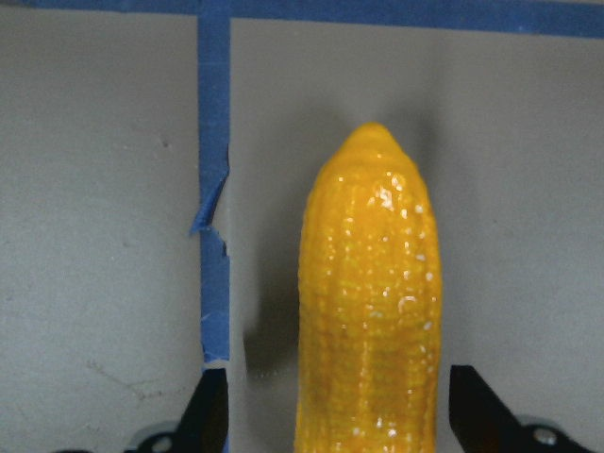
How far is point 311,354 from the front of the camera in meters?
0.124

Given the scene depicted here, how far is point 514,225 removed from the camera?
0.148 m

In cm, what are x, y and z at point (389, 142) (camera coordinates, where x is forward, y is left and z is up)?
(12.1, -2.3, 2.3)

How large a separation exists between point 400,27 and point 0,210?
0.143 m

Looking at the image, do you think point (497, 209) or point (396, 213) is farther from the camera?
point (497, 209)

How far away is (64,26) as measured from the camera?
133mm

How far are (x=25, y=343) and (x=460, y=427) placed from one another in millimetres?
152

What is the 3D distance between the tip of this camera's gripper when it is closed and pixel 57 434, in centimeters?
10.7

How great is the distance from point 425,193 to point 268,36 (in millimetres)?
68

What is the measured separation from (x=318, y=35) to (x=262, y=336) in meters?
0.102

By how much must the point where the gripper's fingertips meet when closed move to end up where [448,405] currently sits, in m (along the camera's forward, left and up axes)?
(0.002, -0.042, -0.008)

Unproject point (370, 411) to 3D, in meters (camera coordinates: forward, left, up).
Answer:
(0.119, -0.017, -0.051)

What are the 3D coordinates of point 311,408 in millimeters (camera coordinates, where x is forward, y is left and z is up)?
(126, -1, -53)

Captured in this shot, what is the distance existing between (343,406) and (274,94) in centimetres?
9.5

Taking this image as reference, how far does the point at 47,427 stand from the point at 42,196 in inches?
3.45

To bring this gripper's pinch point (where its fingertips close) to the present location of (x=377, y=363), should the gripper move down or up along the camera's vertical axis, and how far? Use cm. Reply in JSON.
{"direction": "up", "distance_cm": 2.2}

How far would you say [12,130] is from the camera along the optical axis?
139 mm

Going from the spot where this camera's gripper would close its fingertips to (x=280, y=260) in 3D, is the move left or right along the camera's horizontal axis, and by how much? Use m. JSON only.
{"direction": "left", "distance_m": 0.020}

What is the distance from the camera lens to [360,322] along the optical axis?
11.6cm

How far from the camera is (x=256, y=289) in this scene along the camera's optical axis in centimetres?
15.2

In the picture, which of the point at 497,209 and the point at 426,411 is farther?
the point at 497,209

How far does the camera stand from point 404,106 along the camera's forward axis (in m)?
0.139

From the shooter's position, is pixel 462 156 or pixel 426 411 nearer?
pixel 426 411

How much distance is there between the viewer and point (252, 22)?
0.437 feet

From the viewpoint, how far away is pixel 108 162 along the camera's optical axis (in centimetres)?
14.2
